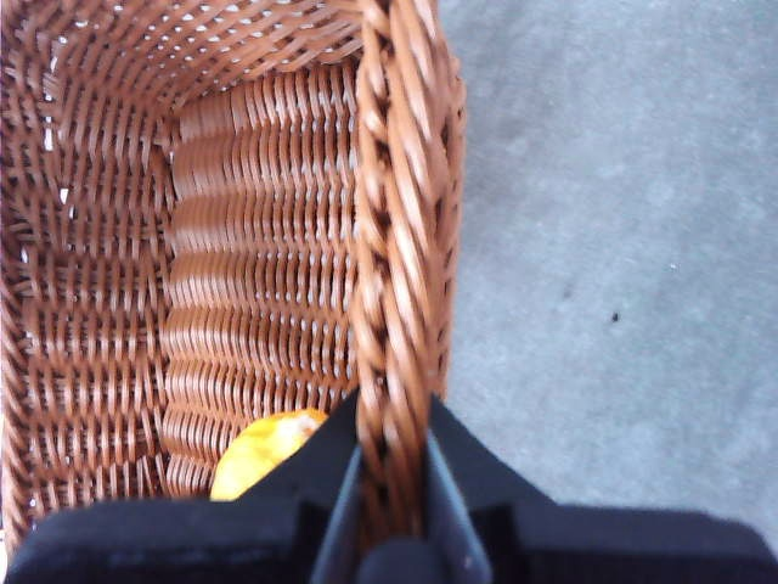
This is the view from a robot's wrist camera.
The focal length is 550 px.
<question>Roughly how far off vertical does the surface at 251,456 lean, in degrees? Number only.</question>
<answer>64</answer>
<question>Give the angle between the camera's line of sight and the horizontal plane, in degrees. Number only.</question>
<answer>57</answer>
